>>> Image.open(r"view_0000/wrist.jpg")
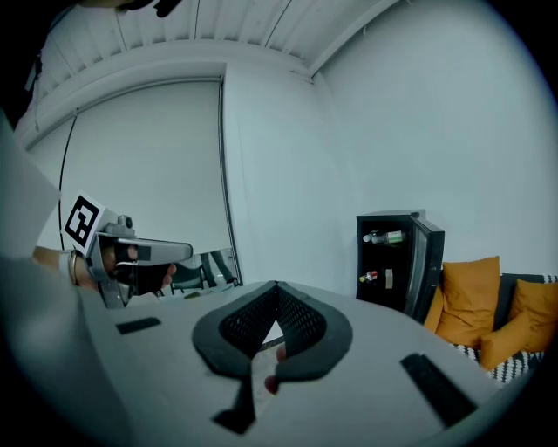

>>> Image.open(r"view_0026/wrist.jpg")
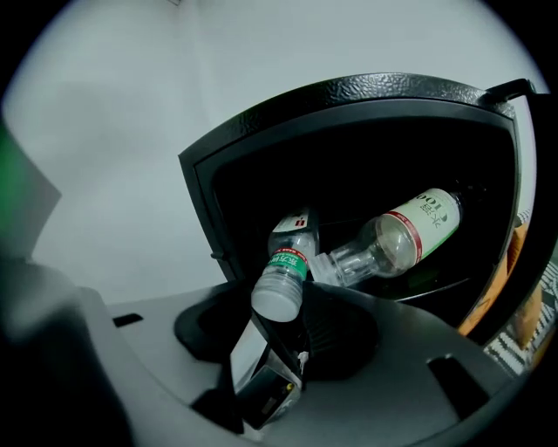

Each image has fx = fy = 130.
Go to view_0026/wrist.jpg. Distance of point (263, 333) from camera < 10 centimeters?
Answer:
no
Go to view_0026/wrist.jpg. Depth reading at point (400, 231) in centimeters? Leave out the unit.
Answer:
9.3
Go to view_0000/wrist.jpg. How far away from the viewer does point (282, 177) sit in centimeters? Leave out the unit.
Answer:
96.0
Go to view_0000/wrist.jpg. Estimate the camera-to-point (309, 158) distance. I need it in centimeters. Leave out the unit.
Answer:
107.5
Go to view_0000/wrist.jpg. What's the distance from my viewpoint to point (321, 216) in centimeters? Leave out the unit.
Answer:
111.1
